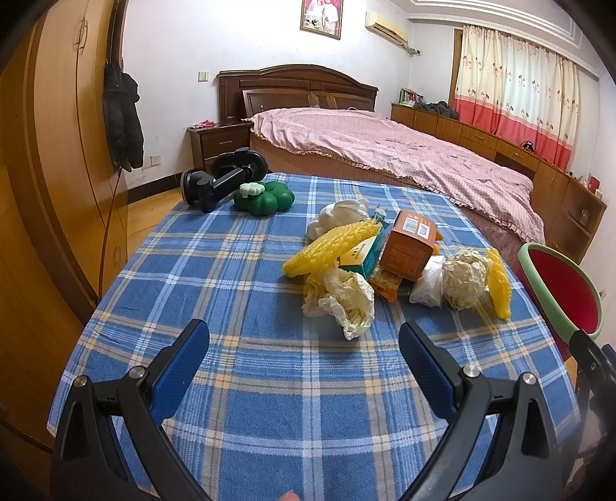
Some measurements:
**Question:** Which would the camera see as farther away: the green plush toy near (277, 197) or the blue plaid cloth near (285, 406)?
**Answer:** The green plush toy

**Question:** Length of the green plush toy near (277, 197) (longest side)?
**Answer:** 95 mm

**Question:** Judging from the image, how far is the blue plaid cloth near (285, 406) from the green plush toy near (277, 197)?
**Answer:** 289 mm

